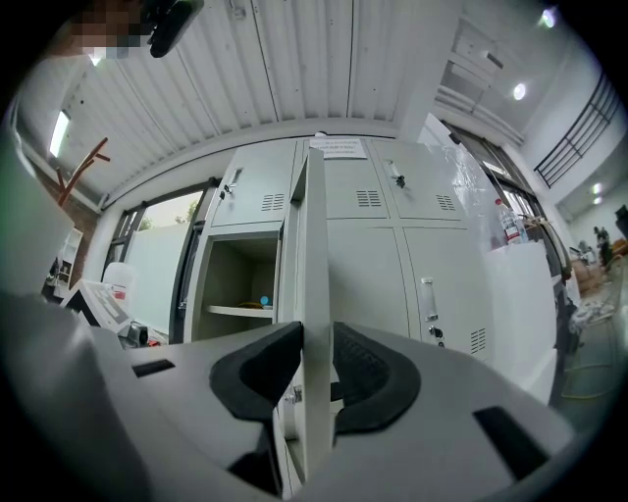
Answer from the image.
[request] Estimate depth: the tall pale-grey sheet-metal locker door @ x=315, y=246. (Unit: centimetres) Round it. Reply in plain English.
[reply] About 12 centimetres from the camera.
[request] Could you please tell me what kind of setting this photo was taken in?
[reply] Indoors, in a workshop-like room
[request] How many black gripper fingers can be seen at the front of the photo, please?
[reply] Two black fingers
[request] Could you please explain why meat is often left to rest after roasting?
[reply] Resting lets the juices settle back into the meat, so fewer run out when it is carved.
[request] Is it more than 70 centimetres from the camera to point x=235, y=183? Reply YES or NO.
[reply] NO
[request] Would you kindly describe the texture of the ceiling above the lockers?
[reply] The ceiling is pale and ribbed, with long parallel ridges.
